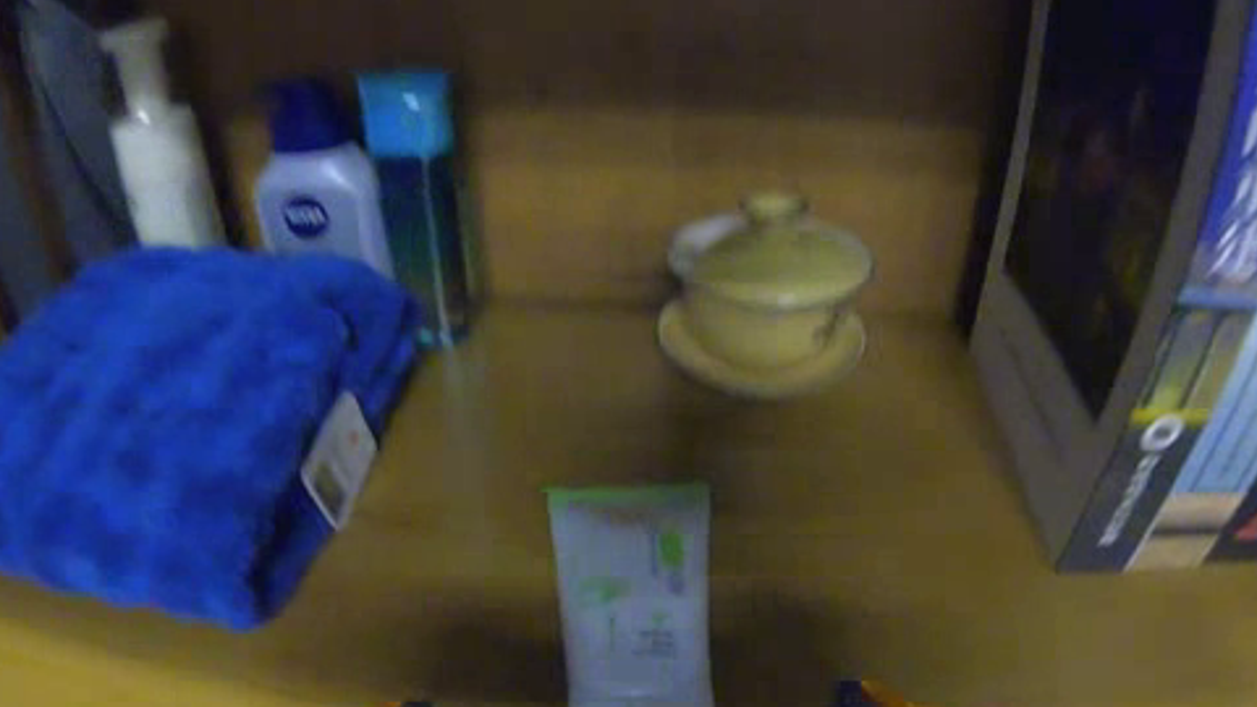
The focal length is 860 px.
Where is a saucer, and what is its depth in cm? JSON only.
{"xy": [763, 386], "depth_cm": 36.5}
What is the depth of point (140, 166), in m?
0.359
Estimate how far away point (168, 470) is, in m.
0.248
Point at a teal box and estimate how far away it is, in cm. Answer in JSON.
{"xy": [420, 189], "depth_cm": 37.4}
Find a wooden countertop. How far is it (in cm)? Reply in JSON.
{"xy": [925, 556], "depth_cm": 28.4}
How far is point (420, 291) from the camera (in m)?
0.403
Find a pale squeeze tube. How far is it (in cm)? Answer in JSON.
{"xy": [637, 661], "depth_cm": 23.9}
